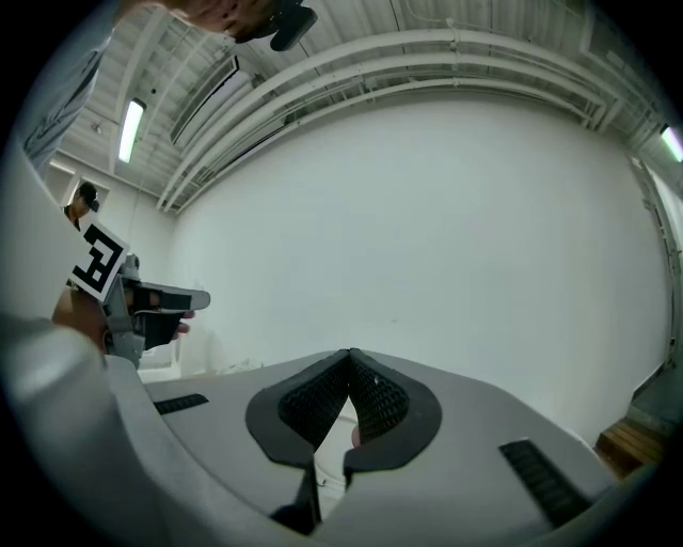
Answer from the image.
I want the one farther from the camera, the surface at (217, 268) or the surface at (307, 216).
The surface at (217, 268)

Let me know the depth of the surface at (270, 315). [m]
Roughly 0.831 metres

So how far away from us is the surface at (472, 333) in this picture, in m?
Roughly 0.485 metres

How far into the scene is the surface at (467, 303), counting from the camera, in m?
Roughly 0.514 metres

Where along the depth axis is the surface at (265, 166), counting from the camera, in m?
Roughly 1.217 metres

